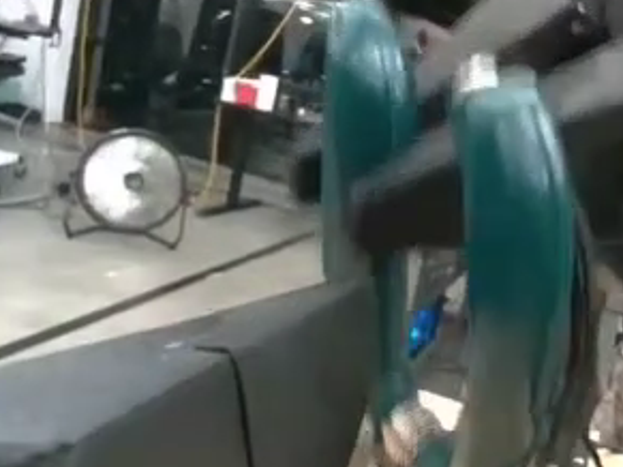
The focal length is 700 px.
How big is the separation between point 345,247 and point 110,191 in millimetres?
4028

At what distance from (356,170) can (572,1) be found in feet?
0.258

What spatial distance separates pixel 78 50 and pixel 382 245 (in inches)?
224.83

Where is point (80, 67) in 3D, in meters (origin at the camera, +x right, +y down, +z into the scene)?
(-1.645, -1.220, 5.421)

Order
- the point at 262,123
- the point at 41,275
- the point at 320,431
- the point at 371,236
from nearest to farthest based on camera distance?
the point at 320,431, the point at 371,236, the point at 41,275, the point at 262,123

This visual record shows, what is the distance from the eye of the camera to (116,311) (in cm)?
322.6

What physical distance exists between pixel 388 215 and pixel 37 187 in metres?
4.727

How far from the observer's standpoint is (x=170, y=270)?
378.7 cm

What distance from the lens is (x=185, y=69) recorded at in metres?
5.265

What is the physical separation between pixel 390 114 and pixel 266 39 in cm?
525.0

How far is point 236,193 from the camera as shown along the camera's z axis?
5066 millimetres

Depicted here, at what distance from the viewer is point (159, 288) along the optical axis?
354.2 cm

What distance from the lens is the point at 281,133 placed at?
4938 mm

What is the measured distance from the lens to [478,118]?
0.294 ft

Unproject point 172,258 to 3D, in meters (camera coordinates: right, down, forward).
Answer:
(-0.719, 0.125, 3.973)

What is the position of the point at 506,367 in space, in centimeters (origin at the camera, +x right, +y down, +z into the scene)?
(2.7, 1.9, 9.6)

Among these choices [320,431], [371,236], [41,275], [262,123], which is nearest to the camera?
[320,431]

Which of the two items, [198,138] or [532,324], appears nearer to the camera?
[532,324]

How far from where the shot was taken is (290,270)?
13.469 feet

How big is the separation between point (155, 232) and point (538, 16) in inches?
165.98

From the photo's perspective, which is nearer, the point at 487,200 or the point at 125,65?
the point at 487,200

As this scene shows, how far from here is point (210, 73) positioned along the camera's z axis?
17.145ft

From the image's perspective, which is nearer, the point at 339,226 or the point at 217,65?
the point at 339,226
